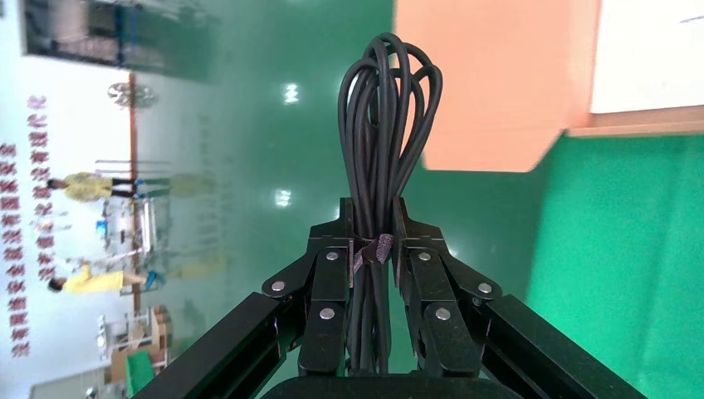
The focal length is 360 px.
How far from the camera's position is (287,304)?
0.106 meters

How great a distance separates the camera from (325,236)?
139mm

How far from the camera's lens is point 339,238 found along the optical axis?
0.450 feet

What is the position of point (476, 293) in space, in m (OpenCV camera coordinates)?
(0.036, 0.027, 0.107)

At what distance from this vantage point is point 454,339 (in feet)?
0.283

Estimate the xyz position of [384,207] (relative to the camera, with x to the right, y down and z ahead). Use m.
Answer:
(0.014, 0.001, 0.157)

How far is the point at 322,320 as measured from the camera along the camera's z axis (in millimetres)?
94

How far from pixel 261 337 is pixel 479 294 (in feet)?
0.208

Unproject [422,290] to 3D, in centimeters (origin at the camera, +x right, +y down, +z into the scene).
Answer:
(2.0, 2.5, 10.4)

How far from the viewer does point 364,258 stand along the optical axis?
6.07 inches

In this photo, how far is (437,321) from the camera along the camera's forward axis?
0.092 metres

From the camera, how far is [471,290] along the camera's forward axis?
10.8 centimetres

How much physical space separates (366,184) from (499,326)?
0.078m

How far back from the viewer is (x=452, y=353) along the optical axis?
0.270 ft
